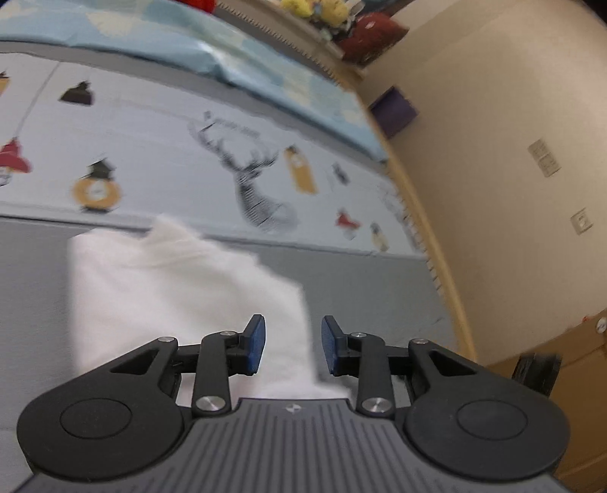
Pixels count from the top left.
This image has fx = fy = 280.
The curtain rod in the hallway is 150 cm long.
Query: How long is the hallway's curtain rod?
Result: The hallway's curtain rod is 150 cm long.
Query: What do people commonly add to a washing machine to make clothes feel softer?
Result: Fabric softener
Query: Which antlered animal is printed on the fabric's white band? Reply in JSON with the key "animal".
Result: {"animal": "deer"}
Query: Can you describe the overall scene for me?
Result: A black two-fingered gripper is held over a grey surface covered in printed fabric, with a crumpled white cloth lying just beyond it. A light blue patterned cloth and some colourful items are near the top, and a plain beige wall with switch plates or outlets is on the right.
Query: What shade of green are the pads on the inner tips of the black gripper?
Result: They're blue, not green.
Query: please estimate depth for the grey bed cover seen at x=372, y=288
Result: 540 millimeters.
